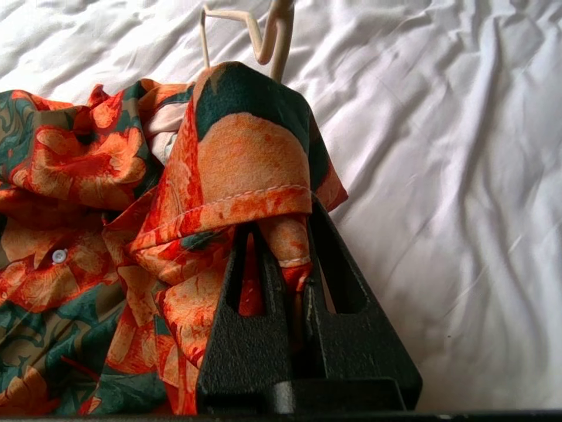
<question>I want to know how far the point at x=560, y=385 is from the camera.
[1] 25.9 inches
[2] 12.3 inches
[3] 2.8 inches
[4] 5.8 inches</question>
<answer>2</answer>
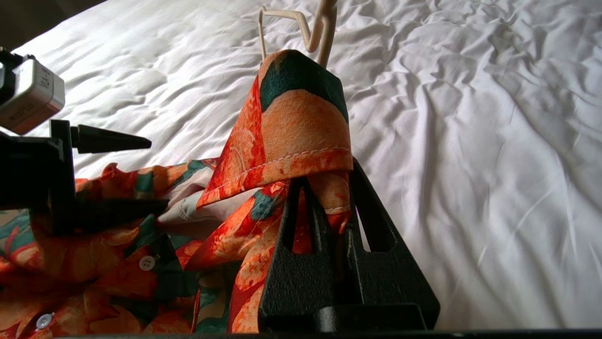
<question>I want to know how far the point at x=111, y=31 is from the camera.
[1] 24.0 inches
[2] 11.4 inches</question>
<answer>1</answer>
